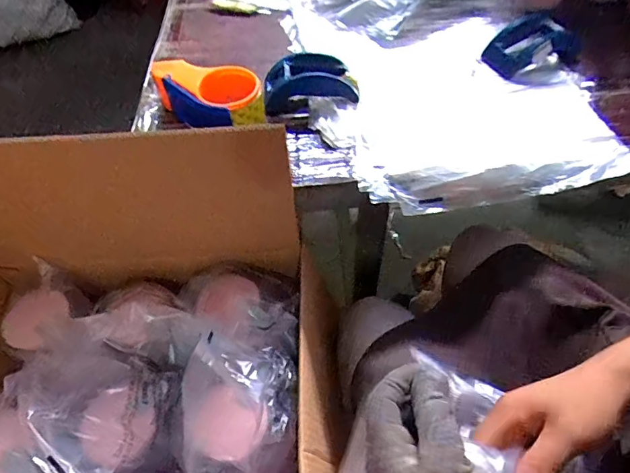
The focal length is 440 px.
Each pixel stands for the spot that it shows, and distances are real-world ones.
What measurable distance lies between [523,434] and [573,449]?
0.101 ft

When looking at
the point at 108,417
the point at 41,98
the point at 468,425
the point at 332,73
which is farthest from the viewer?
the point at 41,98

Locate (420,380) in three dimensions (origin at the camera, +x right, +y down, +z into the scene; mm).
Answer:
(75, 102, 311)

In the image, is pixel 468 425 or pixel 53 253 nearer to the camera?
pixel 468 425

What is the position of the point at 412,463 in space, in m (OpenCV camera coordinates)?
(0.061, 0.143, 0.276)

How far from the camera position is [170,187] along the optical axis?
55.6 cm

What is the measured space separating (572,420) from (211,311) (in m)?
0.43

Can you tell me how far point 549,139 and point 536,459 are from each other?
59.1 centimetres

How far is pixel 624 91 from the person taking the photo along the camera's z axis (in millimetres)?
587

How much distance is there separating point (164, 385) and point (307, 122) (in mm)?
380

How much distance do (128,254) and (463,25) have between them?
62.3cm

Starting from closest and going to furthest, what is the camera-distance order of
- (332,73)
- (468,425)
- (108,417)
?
1. (468,425)
2. (108,417)
3. (332,73)

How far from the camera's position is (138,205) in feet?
1.89

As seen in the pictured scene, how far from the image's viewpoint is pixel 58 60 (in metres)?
1.65

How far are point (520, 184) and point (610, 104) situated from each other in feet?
0.62

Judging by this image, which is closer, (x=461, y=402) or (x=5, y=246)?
(x=461, y=402)

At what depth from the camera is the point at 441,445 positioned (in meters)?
0.27

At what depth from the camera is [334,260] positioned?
2.068 feet

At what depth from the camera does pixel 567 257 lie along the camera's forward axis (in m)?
1.07

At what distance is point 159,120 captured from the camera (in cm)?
60.5

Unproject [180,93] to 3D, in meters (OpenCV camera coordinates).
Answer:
(-0.172, -0.182, 0.559)

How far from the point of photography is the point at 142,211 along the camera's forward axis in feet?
1.92
